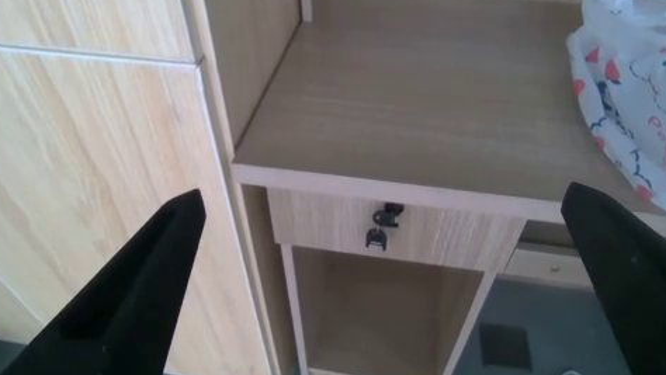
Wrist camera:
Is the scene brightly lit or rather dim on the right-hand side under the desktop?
Rather dim and shadowy

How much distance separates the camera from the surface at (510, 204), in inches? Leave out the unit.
18.0

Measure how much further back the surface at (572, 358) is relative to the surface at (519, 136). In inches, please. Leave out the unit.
19.4

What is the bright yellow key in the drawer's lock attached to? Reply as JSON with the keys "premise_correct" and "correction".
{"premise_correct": false, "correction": "The key in the drawer's lock is black, not bright yellow, and another black piece hangs below it."}

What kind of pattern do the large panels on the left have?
Light wood grain

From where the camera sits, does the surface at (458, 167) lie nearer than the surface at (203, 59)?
No

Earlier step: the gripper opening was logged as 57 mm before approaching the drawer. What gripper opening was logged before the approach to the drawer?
The logged gripper opening was 57 mm.

